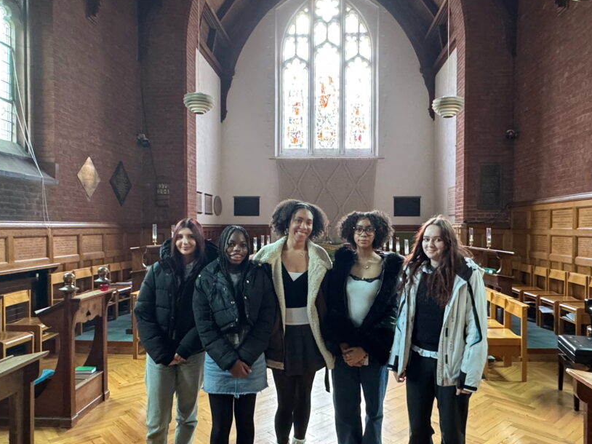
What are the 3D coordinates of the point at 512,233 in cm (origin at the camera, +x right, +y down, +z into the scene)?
(386, 20, 682)

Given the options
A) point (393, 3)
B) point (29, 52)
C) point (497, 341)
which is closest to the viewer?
point (497, 341)

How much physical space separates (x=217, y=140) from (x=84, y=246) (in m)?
4.79

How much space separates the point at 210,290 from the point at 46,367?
3.12 metres

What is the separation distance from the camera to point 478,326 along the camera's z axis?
1.68 metres

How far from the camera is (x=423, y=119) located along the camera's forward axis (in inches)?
391

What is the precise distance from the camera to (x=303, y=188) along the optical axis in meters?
10.2

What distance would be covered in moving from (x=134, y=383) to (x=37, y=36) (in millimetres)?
4752

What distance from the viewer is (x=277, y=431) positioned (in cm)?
202

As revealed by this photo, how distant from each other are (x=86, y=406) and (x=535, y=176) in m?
6.88

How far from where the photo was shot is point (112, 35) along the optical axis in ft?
22.4

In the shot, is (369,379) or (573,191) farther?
(573,191)

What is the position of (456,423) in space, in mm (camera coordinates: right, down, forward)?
(718, 901, 1696)

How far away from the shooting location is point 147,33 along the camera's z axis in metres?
7.56

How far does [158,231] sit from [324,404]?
5.36 m

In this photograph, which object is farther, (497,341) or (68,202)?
(68,202)

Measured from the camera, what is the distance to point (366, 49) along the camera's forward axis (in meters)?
10.3

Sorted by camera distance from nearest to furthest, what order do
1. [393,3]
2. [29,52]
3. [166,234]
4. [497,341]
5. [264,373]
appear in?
[264,373] → [497,341] → [29,52] → [166,234] → [393,3]

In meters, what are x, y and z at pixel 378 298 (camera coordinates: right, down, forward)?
(0.42, 0.39, 1.94)

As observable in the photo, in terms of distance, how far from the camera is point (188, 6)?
7.54 m

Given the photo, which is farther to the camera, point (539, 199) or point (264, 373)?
point (539, 199)

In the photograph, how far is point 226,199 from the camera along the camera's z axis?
33.6 ft

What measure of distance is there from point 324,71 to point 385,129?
222cm
